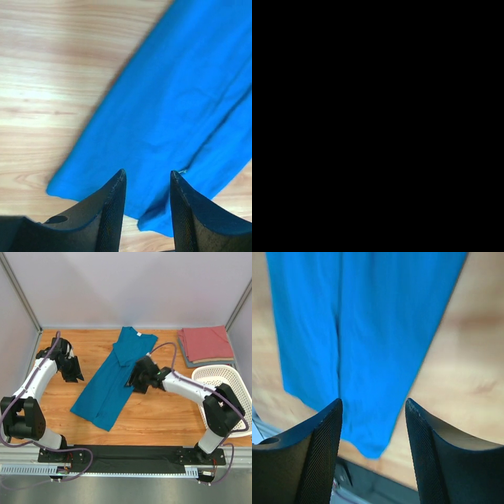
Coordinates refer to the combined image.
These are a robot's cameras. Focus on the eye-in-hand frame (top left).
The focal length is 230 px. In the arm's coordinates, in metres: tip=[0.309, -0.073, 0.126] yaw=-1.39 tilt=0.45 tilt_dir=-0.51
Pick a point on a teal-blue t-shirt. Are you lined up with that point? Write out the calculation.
Teal-blue t-shirt: at (210, 100)
Spot straight below the gripper: (117, 112)
Error right in the picture ≈ 0.110 m
Error up in the picture ≈ 0.002 m
Picture right, in the arm's axes = (cos(yaw), sin(yaw)) = (cos(-1.39), sin(-1.39)) = (0.180, -0.984)
Picture up, in the arm's axes = (-sin(yaw), cos(yaw)) = (0.984, 0.180)
Move = error right · picture right + error up · picture up = 0.110 · (0.180, -0.984) + 0.002 · (0.984, 0.180) = (0.022, -0.108) m
Target = tip + move = (0.309, -0.073) + (0.022, -0.108) = (0.331, -0.181) m
Length of the move = √(0.022² + (-0.108)²) = 0.110 m
Lined up (within 0.02 m)? 0.110 ≥ 0.02, so no
